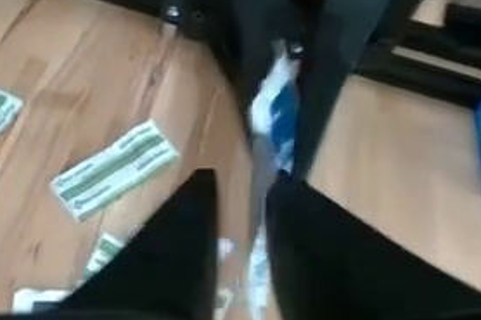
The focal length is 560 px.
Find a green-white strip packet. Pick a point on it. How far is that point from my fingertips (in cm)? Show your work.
Where the fingertips would meet: at (245, 188), depth ≈ 10.9 cm
Green-white strip packet: at (139, 154), depth ≈ 39.1 cm
Ahead = object depth − fingertip depth = 39.1 − 10.9 = 28.2 cm
Right of the fingertips ≈ -4.7 cm
Down from the fingertips ≈ 2.5 cm
Distance = √(ahead² + right² + down²) = √(28.2² + (-4.7)² + 2.5²) = 28.7 cm
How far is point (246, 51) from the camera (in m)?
0.155
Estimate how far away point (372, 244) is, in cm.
7.2
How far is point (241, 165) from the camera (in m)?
0.403
